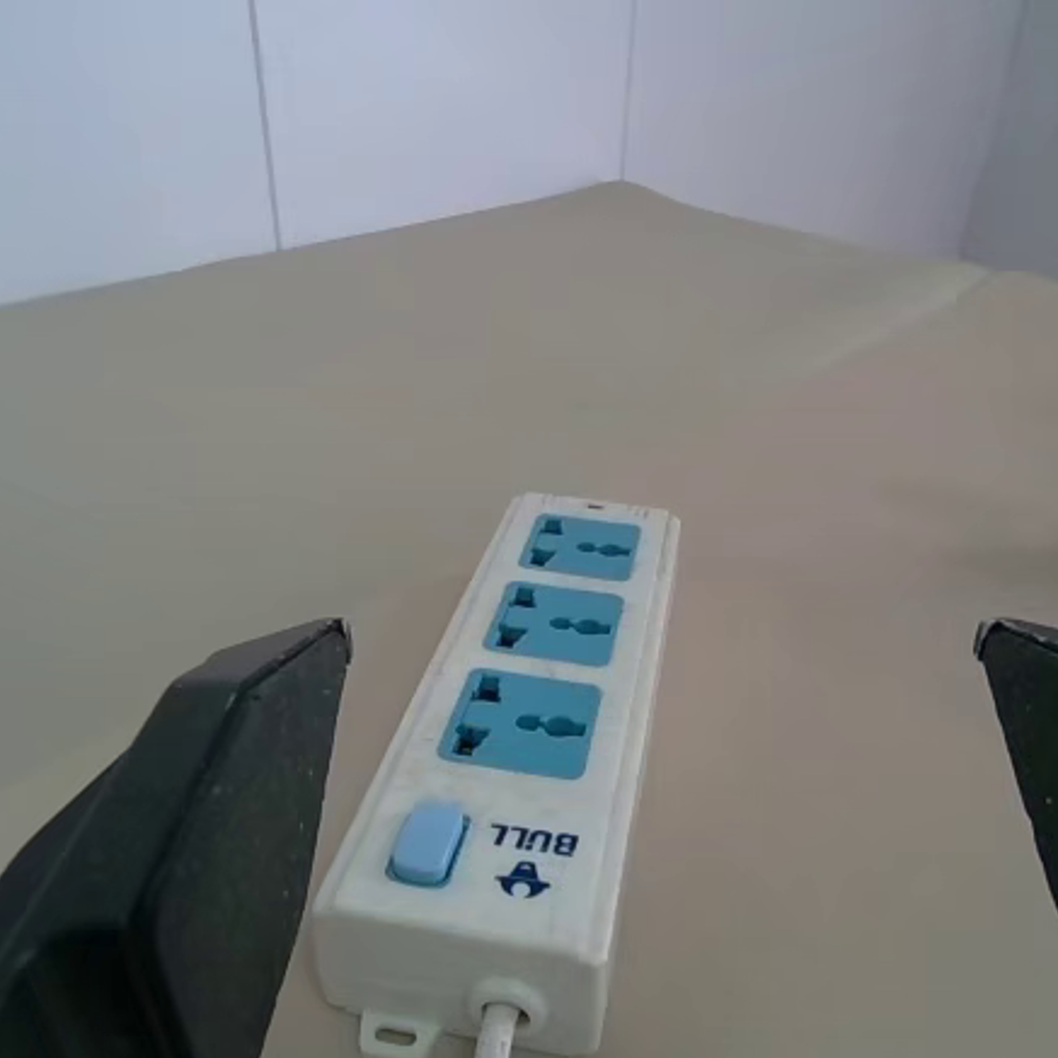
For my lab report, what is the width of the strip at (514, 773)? About 5.3 cm, judging by the image.
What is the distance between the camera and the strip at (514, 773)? I'd estimate 19.6 cm.
